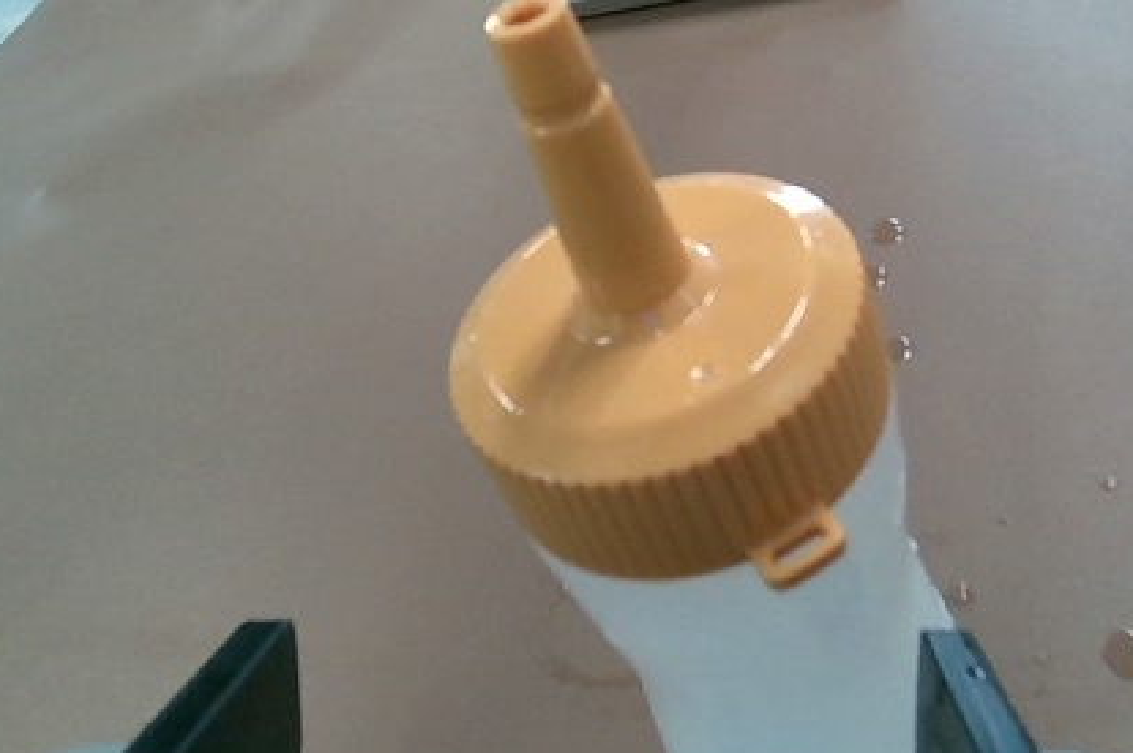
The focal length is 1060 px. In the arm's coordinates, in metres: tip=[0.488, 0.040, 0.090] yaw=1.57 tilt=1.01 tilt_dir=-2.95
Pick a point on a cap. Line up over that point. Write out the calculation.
Cap: pixel (670, 377)
Spot straight below the gripper: (617, 650)
Gap right in the picture ≈ 0.028 m
Gap up in the picture ≈ -0.007 m (as if seen from straight overhead; perspective puts the point's pixel above the landing spot)
Picture right, in the arm's axes = (cos(yaw), sin(yaw)) = (cos(1.57), sin(1.57)) = (0.001, 1.000)
Picture up, in the arm's axes = (-sin(yaw), cos(yaw)) = (-1.000, 0.001)
Move = gap right × picture right + gap up × picture up = 0.028 × (0.001, 1.000) + (-0.007) × (-1.000, 0.001) = (0.007, 0.028) m
Target = tip + move = (0.488, 0.040) + (0.007, 0.028) = (0.495, 0.068) m
Length of the move = √(0.007² + 0.028²) = 0.029 m
Lined up to begin with (within 0.02 m)? 0.029 ≥ 0.02, so no
